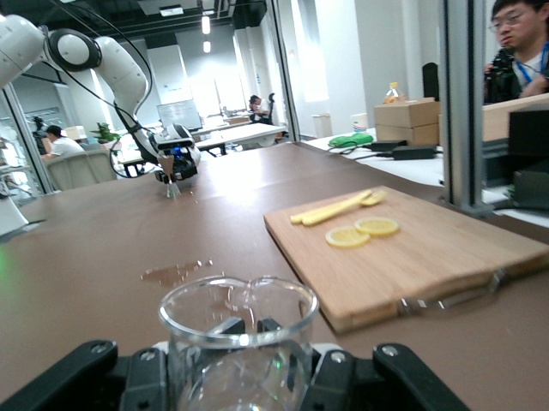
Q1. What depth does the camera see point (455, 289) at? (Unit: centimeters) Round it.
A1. ~31 cm

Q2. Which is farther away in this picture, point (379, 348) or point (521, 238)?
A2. Point (521, 238)

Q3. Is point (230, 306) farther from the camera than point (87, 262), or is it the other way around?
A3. Point (87, 262)

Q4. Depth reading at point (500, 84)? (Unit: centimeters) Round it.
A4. ~130 cm

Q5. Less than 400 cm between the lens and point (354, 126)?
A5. Yes

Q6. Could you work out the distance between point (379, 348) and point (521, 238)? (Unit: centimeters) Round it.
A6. ~34 cm

